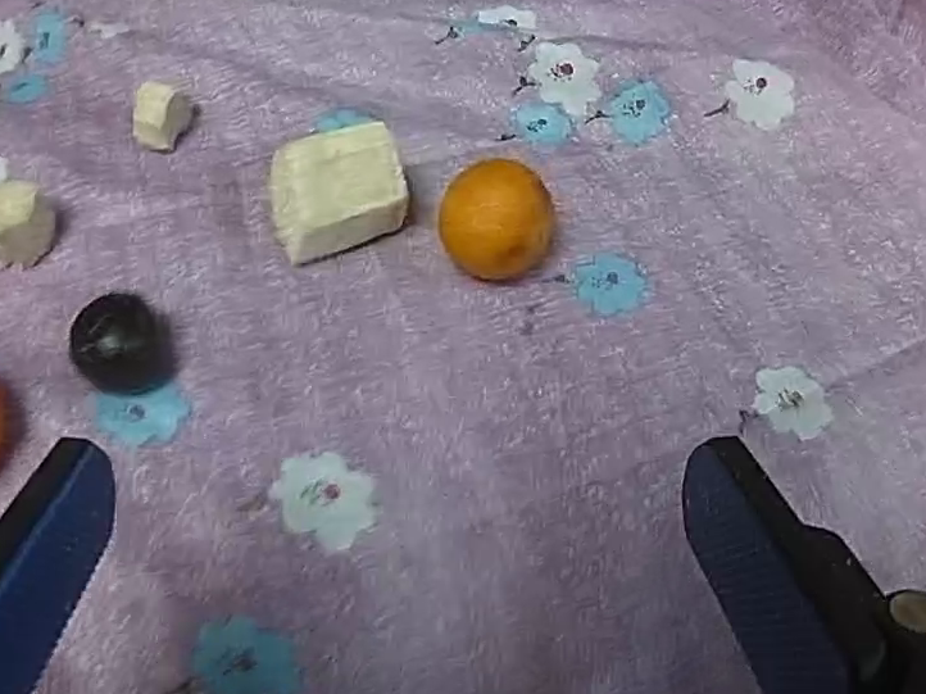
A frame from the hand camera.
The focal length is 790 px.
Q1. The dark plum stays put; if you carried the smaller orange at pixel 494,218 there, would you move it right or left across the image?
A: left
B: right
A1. A

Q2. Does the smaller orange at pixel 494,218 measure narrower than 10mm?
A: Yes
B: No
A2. B

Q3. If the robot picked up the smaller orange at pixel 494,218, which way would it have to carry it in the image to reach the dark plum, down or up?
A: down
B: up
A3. A

